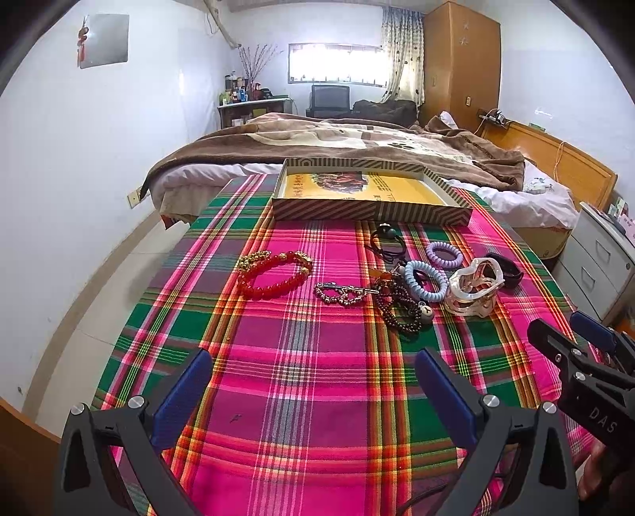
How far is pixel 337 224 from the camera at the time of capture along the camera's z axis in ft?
1.120

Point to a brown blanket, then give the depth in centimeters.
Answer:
(357, 143), 97.6 centimeters

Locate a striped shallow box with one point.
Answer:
[373, 197]

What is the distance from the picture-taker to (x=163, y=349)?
18.4cm

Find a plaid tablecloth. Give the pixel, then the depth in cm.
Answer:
[302,381], 17.1 cm

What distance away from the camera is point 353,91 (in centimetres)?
214.7

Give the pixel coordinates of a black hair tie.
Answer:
[387, 242]

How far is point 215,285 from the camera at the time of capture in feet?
0.813

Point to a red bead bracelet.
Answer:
(274,274)

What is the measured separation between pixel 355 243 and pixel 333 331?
139 mm

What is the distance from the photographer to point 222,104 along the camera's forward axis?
6.457ft

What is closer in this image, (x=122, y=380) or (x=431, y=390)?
(x=431, y=390)

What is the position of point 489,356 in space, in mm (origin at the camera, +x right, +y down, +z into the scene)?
(163, 73, 176)

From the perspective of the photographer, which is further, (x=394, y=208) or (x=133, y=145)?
(x=133, y=145)

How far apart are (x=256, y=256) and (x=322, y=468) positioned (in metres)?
0.230

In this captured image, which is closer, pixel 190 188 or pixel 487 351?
pixel 487 351

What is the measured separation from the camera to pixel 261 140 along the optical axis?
0.854 metres

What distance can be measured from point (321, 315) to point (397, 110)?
2612 mm

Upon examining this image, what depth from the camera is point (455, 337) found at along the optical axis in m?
0.196

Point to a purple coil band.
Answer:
(445, 254)

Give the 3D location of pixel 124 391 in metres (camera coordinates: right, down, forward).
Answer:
(-0.164, 0.098, 0.146)

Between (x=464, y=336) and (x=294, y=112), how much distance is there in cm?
288.5

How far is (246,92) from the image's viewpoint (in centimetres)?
203.3
